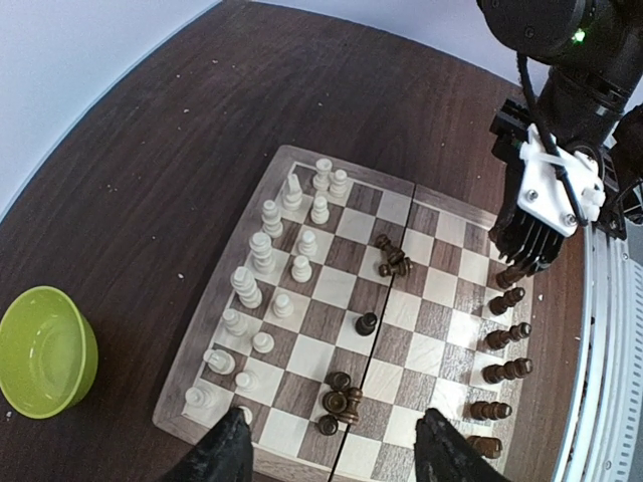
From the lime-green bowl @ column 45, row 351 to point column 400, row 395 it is 32.4 centimeters.
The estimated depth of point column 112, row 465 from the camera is 21.2 centimeters.
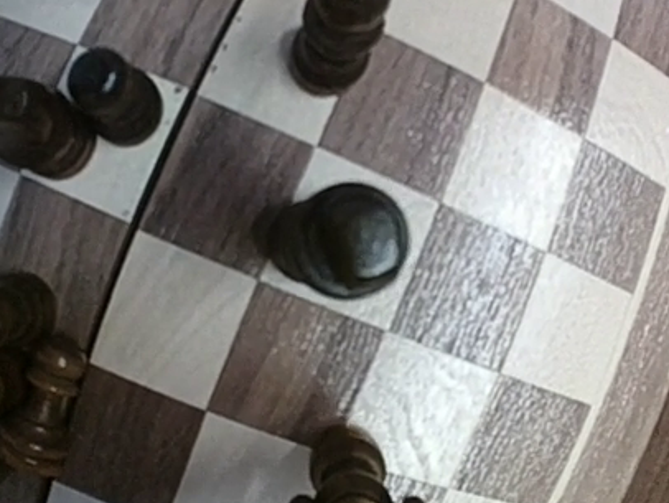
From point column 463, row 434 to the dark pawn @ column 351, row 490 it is 4.1 centimeters.
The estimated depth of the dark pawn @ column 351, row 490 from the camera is 9.3 centimeters.
